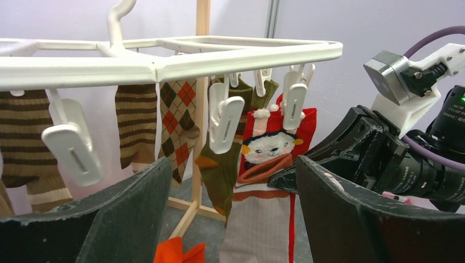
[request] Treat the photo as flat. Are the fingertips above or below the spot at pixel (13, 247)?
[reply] Above.
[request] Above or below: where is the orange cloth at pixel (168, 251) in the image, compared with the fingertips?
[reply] Below.
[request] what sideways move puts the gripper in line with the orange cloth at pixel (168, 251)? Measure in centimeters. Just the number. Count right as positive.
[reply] -14.1
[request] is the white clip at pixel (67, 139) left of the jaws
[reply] Yep.
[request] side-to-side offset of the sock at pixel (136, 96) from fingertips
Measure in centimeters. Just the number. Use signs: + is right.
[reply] -17.6
